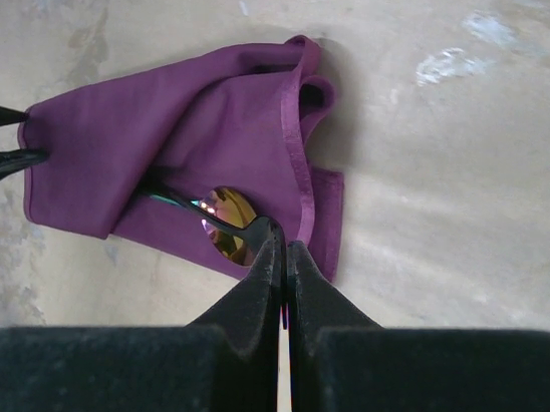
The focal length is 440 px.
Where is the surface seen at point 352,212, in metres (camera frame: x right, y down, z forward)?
(0.040, 0.003, 0.225)

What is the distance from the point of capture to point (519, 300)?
187 mm

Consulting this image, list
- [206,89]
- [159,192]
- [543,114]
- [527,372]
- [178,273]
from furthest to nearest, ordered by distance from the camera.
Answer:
1. [178,273]
2. [159,192]
3. [206,89]
4. [543,114]
5. [527,372]

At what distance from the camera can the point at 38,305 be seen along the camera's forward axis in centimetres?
43.2

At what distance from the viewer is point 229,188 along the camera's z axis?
0.252 metres

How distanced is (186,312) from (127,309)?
6.7 centimetres

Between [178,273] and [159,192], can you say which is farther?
[178,273]

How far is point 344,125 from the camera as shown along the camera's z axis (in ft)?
0.718

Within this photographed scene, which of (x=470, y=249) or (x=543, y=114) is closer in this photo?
(x=543, y=114)

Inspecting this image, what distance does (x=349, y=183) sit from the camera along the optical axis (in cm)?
22.3

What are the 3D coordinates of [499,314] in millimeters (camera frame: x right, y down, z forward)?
(102, 49, 193)

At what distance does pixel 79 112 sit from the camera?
12.04 inches

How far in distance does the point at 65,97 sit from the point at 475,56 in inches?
10.63

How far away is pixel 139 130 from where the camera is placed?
271 millimetres

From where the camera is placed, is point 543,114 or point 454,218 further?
point 454,218

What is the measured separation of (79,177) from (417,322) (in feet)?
0.801

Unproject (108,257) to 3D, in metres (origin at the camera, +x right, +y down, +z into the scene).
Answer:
(-0.132, 0.041, 0.351)

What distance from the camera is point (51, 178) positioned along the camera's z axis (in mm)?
328

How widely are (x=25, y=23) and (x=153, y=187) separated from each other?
0.642ft

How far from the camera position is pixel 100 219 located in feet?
1.016

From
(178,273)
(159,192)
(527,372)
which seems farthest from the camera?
(178,273)

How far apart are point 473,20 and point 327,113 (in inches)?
2.91
